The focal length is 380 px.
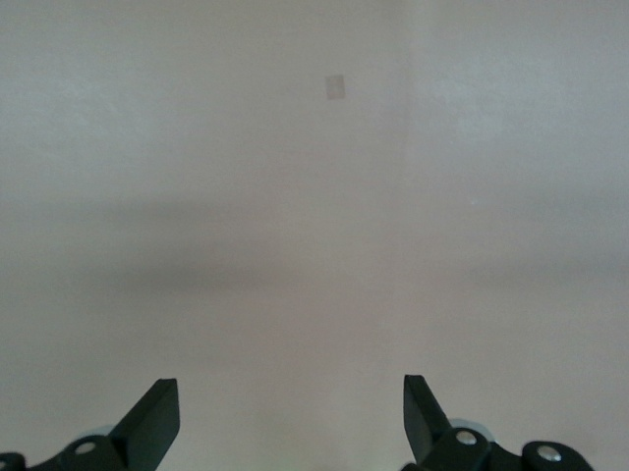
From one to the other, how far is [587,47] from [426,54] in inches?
8.03

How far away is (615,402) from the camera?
606 millimetres

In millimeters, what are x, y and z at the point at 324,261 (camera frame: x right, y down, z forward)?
(10, 31, 549)

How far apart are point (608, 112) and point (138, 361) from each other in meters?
0.760

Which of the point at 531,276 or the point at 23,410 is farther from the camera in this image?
the point at 23,410

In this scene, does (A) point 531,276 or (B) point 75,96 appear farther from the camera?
(A) point 531,276

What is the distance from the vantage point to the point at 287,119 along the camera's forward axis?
501 mm

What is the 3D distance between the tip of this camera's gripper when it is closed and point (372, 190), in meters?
0.392

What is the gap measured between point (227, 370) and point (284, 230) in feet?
0.800

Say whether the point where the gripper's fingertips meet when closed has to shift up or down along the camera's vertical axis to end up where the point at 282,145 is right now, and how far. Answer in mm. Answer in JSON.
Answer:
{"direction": "up", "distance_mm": 188}

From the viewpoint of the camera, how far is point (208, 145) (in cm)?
50.9

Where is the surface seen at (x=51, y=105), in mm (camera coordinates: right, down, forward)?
(-350, -177, 496)

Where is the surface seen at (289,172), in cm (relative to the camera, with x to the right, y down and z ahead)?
(-3.8, -9.2, 51.8)

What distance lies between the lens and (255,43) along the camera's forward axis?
1.568ft

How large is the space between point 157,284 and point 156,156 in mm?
185

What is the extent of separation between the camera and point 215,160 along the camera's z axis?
514mm

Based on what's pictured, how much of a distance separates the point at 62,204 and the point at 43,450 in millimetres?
425

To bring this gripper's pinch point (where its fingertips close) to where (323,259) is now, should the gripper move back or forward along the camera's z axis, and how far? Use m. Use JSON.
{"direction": "forward", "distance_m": 0.384}

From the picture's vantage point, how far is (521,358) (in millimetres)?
588

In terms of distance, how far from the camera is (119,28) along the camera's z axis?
47.4 centimetres

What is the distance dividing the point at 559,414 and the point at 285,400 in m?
0.445

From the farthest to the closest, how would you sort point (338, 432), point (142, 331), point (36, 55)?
point (338, 432)
point (142, 331)
point (36, 55)

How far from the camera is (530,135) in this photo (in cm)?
50.6

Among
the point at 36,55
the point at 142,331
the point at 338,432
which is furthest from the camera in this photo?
the point at 338,432

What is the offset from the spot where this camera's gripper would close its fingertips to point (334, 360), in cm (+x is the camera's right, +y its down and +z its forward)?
(3.7, 12.5, 42.5)

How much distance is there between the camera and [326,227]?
1.760ft

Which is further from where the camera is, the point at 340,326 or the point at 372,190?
the point at 340,326
